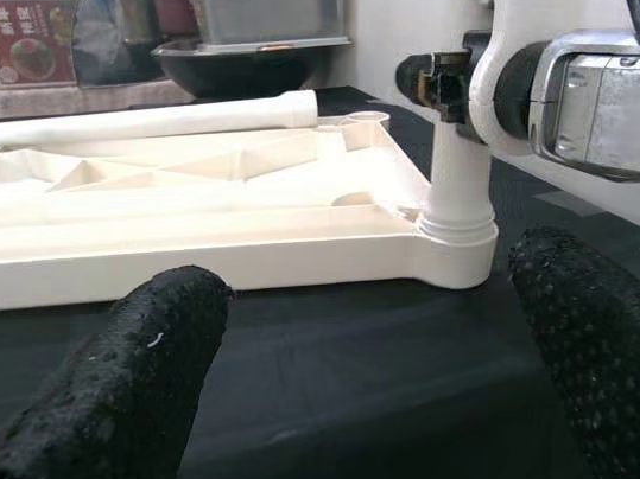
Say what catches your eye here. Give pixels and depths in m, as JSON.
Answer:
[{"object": "socket", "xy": [454, 240], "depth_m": 0.301}]

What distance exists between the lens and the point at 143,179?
1.473ft

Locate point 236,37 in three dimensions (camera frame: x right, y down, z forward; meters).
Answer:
(-0.146, -0.359, 0.854)

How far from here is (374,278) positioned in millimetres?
322

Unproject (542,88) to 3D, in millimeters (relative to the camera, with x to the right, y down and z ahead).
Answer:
(93, -64, 197)

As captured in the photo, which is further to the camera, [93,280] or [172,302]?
[93,280]

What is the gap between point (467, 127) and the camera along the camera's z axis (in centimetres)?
26.0

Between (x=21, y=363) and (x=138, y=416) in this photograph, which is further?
(x=21, y=363)

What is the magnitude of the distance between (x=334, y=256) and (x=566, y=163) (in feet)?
0.513

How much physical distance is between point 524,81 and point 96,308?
281 millimetres

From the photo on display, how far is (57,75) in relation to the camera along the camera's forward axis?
43.53 inches

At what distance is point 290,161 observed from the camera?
518 millimetres

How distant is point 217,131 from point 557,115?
43.8 centimetres

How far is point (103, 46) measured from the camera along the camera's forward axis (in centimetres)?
108.9

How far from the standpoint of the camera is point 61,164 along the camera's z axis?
51.0cm

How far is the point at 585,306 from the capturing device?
0.073 metres

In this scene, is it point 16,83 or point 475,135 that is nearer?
point 475,135

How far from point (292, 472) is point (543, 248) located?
17.5 centimetres
